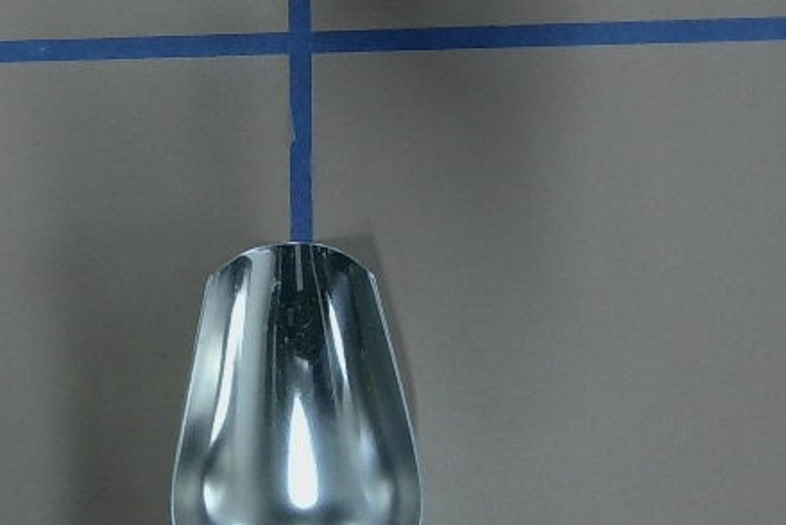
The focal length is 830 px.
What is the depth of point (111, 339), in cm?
37.1
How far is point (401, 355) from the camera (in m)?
0.361
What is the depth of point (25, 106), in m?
0.381
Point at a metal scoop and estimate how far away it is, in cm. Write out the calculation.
Pixel: (296, 429)
Edge pixels: (183, 415), (409, 415)
Apparent size = 409 - 183 = 226 px
Actual size ≈ 9.3 cm
Depth = focal length · actual size / apparent size = 830 · 9.3 / 226 = 34.2 cm
